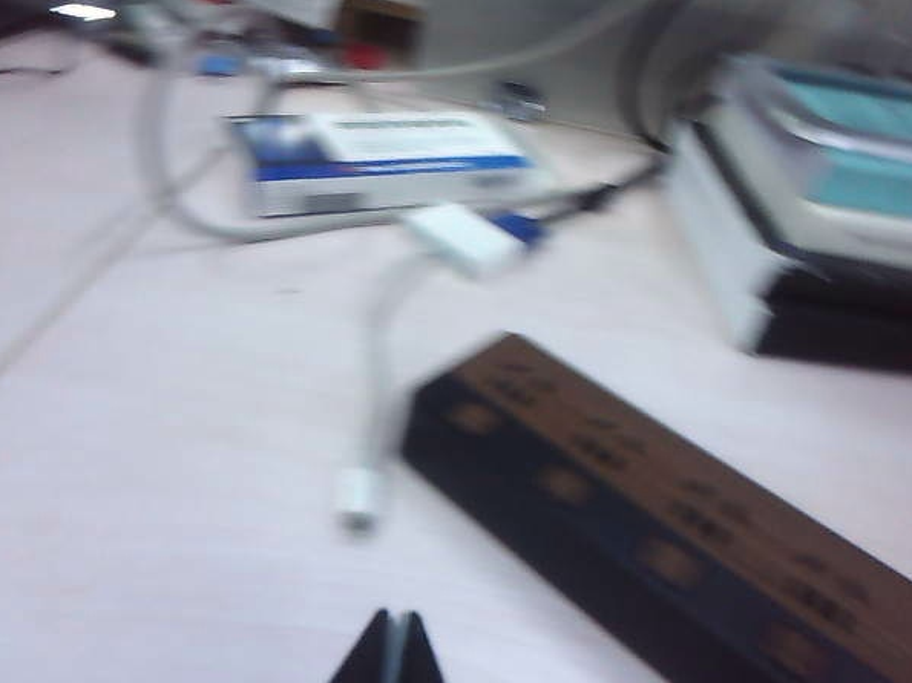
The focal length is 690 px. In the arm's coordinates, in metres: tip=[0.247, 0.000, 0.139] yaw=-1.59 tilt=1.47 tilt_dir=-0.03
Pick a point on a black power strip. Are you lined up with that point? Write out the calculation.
Black power strip: pixel (684, 562)
Spot straight below the gripper: below the image
Gap right in the image ≈ 0.089 m
Gap up in the image ≈ 0.088 m
Image right, in the arm's axes = (cos(yaw), sin(yaw)) = (cos(-1.59), sin(-1.59)) = (-0.019, -1.000)
Image up, in the arm's axes = (-sin(yaw), cos(yaw)) = (1.000, -0.019)
Move = gap right · image right + gap up · image up = 0.089 · (-0.019, -1.000) + 0.088 · (1.000, -0.019) = (0.086, -0.091) m
New position = tip + move = (0.247, 0.000) + (0.086, -0.091) = (0.333, -0.091) m
Length of the move = √(0.086² + (-0.091)²) = 0.125 m
Lined up (within 0.02 m)? 0.125 ≥ 0.02, so no
